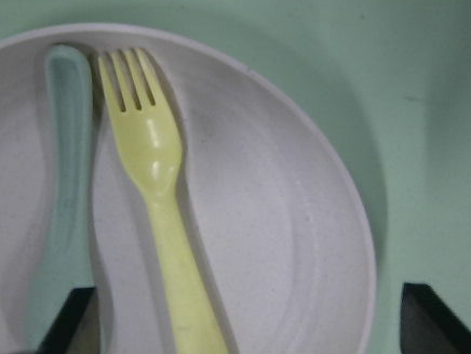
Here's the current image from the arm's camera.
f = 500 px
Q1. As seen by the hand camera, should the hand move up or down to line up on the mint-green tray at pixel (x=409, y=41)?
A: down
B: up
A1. B

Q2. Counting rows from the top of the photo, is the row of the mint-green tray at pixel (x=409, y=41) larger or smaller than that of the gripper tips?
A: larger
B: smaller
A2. B

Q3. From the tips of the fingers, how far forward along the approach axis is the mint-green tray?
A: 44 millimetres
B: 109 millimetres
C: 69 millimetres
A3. A

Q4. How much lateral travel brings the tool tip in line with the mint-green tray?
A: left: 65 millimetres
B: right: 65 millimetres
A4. B

